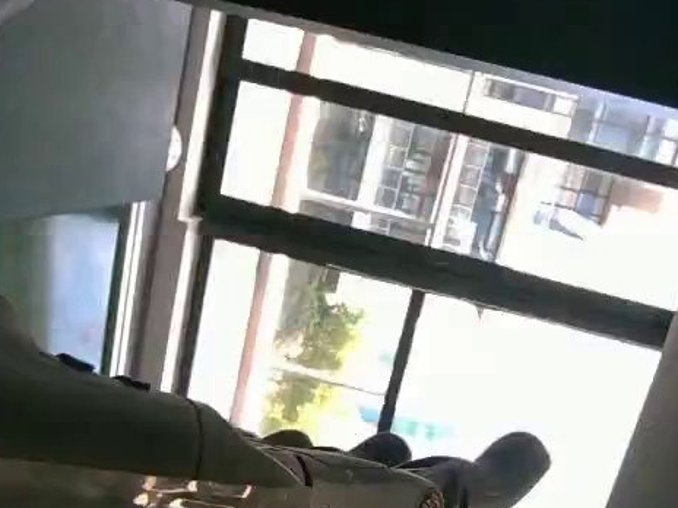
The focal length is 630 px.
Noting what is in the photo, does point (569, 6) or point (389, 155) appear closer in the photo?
point (569, 6)

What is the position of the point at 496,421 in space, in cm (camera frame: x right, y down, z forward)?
(71.2, 75.6, 277.5)

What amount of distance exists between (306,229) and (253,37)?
81.2 centimetres

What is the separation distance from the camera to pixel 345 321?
9.279ft

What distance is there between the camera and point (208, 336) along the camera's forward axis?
9.609 feet

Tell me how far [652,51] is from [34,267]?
55.3cm

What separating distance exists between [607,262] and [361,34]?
2.548 m

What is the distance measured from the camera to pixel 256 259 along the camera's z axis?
284.4cm

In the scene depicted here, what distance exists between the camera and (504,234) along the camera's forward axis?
2.665m

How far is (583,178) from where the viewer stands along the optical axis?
256.8 cm

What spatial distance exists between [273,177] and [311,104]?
351mm

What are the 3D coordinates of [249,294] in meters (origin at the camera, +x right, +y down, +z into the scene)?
(-0.396, 0.183, 2.877)

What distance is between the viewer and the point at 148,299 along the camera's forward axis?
102.58 inches

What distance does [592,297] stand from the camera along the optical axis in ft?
8.540

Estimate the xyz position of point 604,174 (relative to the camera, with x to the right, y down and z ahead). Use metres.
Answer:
(1.098, -0.330, 2.548)

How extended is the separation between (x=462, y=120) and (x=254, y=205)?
94.8 cm

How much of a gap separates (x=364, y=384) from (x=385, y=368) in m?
0.125

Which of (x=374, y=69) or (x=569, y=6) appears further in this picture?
(x=374, y=69)

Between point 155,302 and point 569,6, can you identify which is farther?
point 155,302

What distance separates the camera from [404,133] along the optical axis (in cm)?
267.0

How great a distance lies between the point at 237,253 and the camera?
2848 millimetres
